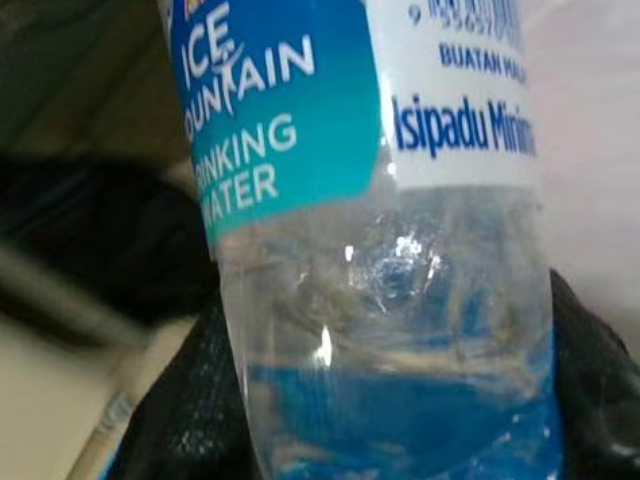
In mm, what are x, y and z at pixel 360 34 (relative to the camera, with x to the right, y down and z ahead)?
(4, -23, 61)

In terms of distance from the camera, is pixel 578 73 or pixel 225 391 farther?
pixel 578 73

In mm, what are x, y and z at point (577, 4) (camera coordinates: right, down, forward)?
(150, -137, 313)

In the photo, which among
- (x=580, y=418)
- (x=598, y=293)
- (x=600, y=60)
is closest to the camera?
(x=580, y=418)

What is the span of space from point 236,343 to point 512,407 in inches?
1.31

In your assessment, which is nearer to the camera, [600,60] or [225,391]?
[225,391]

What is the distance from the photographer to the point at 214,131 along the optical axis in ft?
0.224

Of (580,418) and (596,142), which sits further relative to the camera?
(596,142)

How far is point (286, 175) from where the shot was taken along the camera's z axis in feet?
0.209

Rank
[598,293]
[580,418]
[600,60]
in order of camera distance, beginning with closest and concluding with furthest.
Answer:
[580,418], [598,293], [600,60]

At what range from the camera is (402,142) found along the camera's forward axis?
0.061m

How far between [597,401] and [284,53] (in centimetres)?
5.3

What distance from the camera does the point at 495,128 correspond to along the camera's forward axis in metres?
0.065

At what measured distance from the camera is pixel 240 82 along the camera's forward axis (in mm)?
65

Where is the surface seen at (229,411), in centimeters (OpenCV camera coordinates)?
(-1.0, 2.0, 6.4)

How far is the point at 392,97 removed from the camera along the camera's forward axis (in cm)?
6.1

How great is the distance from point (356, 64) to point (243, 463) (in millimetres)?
47

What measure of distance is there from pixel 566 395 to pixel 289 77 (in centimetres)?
4.9

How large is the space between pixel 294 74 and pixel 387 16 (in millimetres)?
12

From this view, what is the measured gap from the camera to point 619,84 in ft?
0.899

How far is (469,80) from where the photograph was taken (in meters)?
0.063

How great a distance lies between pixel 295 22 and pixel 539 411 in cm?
5.2

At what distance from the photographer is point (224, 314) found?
0.071 m
